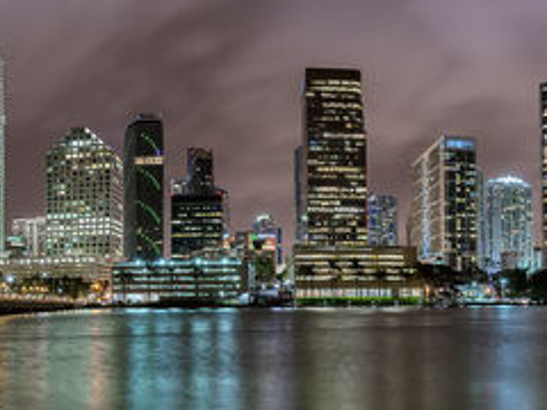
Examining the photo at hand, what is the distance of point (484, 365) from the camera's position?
225 ft

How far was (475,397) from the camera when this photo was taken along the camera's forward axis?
48.4m

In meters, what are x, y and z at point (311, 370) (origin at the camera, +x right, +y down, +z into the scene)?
(2.47, 11.23, 61.71)

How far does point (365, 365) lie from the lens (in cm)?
6584

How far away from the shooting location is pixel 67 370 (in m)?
55.4

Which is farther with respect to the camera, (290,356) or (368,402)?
(290,356)

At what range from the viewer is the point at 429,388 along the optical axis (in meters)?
51.8

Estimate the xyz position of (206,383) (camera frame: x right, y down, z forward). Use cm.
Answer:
(-385, 1015, 5078)

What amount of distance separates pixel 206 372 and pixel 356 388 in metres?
11.5

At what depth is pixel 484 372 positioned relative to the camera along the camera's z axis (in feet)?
207

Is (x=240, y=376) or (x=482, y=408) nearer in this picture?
(x=482, y=408)

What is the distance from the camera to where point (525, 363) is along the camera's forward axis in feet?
234

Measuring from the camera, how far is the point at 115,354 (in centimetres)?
7100

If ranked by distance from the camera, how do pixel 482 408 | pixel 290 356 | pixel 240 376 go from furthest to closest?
pixel 290 356, pixel 240 376, pixel 482 408

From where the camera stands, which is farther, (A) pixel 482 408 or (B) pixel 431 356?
(B) pixel 431 356

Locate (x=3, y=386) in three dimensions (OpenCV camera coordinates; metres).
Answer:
(-13.92, 9.37, 45.04)

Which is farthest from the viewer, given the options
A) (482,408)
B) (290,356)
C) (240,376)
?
(290,356)

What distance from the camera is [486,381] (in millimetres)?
56830

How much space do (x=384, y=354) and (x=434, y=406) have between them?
1331 inches

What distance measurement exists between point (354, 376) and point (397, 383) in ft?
14.2

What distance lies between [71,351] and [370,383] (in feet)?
94.1

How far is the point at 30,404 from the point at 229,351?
40306mm

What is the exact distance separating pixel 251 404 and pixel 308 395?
568 cm
